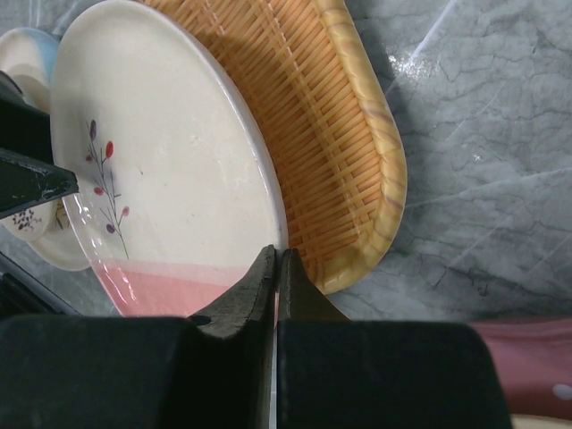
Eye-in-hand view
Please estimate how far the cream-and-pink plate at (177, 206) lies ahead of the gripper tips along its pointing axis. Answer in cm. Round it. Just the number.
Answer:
5
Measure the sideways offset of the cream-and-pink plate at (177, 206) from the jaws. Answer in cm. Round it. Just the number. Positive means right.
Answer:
-6
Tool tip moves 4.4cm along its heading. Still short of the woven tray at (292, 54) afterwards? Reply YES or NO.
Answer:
YES
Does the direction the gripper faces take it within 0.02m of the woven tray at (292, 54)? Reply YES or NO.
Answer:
NO
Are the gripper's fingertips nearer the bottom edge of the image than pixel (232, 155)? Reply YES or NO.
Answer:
YES
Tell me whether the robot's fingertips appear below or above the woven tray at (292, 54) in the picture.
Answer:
below
